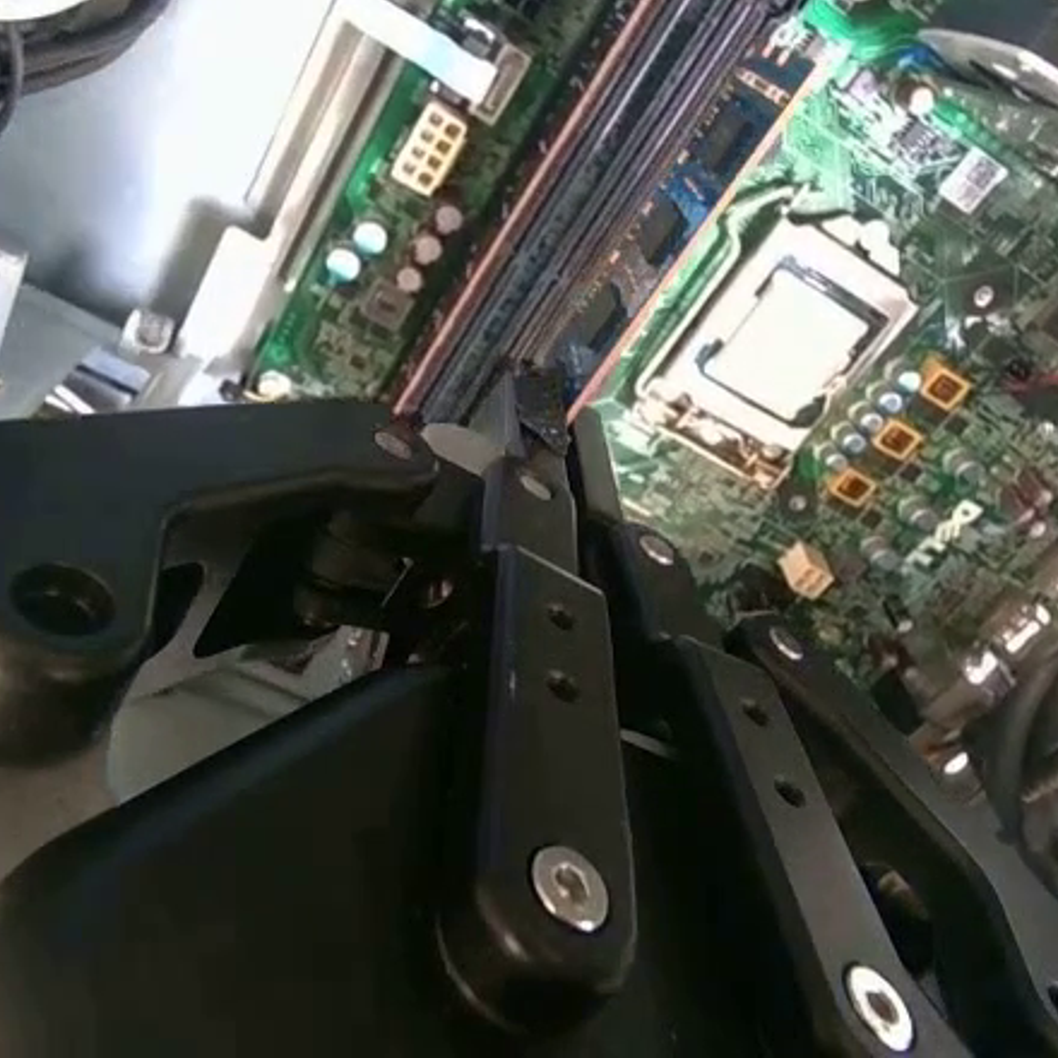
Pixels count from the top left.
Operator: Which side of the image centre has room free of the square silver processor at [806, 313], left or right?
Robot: left
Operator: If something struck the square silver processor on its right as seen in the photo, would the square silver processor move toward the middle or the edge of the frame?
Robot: the middle
